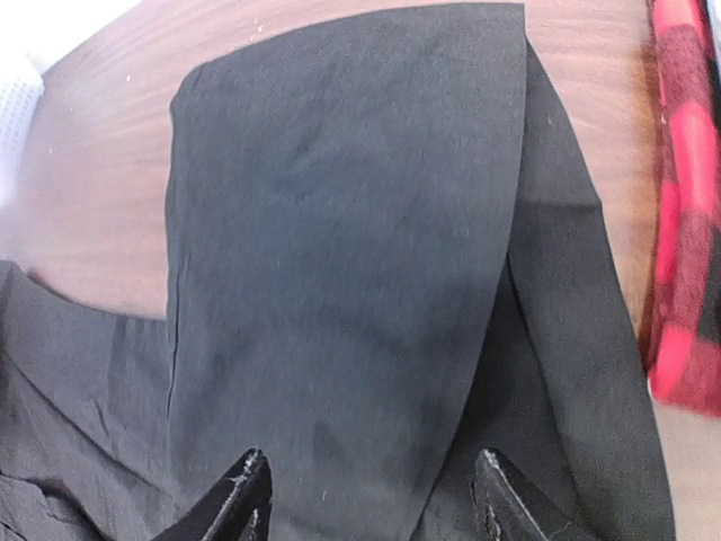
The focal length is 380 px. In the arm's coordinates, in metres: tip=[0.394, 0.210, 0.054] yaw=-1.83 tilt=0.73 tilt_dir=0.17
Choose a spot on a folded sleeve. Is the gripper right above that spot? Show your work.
Folded sleeve: at (372, 490)
Going straight down, the gripper lands at: (407, 445)
Error right in the image ≈ -0.014 m
Error up in the image ≈ -0.018 m
Image right, in the arm's axes = (cos(yaw), sin(yaw)) = (cos(-1.83), sin(-1.83)) = (-0.256, -0.967)
Image up, in the arm's axes = (-sin(yaw), cos(yaw)) = (0.967, -0.256)
Move = error right * image right + error up * image up = -0.014 * (-0.256, -0.967) + (-0.018) * (0.967, -0.256) = (-0.014, 0.018) m
Goal = tip + move = (0.394, 0.210) + (-0.014, 0.018) = (0.380, 0.228) m
Length of the move = sqrt((-0.014)^2 + 0.018^2) = 0.023 m
Lined up (within 0.02 m)? 0.023 >= 0.02, so no
